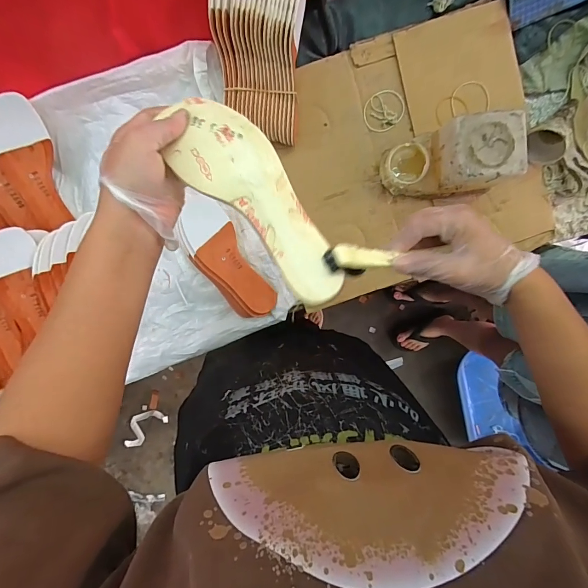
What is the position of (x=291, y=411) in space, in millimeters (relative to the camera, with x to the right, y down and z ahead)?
(-3, 122, 367)

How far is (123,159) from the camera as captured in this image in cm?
27.5

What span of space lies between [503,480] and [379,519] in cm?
7.8

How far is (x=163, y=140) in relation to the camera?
0.301 meters

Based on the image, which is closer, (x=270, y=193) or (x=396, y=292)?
(x=270, y=193)

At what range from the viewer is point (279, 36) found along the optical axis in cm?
56.3

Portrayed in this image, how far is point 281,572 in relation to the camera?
172 millimetres

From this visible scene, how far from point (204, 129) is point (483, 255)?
0.277 m

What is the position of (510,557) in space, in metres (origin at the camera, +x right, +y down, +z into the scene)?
(0.106, 0.129, 0.174)

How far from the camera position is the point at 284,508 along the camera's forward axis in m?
0.201

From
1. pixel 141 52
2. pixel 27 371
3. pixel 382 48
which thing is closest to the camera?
pixel 27 371

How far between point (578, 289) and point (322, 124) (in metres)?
0.505

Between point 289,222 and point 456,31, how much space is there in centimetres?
59.3

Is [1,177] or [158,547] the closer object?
[158,547]

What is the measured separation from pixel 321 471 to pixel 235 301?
0.458 m

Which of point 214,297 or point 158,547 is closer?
point 158,547

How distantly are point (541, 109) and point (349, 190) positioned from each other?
1.365 ft

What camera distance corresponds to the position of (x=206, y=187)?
0.313 meters

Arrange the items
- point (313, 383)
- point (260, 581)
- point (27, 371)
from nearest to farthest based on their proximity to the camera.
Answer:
point (260, 581)
point (27, 371)
point (313, 383)

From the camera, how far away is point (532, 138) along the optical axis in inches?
26.43

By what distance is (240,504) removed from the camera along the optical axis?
0.213m

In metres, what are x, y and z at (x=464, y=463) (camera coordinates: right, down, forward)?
(0.106, 0.106, 0.221)

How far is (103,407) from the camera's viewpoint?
30.4cm
